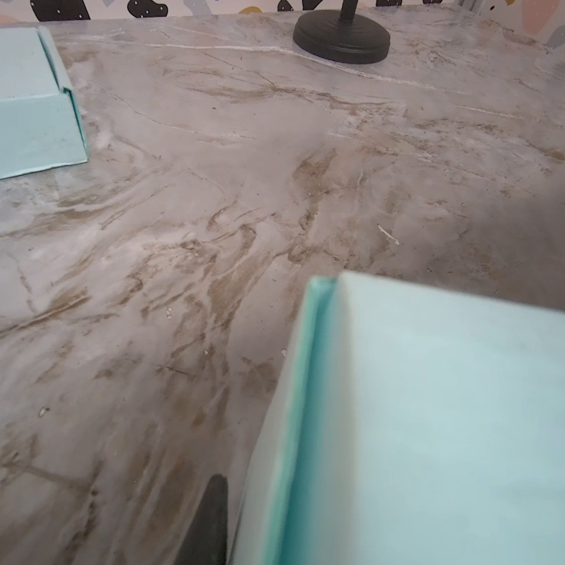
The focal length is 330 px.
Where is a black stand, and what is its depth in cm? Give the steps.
Position in the image: (341, 37)
Opposite edges: (294, 30), (387, 30)
Size in the image = 387 - 294 = 93 px
True size ≈ 11.0 cm
Depth = focal length · true size / size in the image = 330 · 11.0 / 93 = 39.0 cm
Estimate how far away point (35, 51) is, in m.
0.222
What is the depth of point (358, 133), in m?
0.282
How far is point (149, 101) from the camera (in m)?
0.282
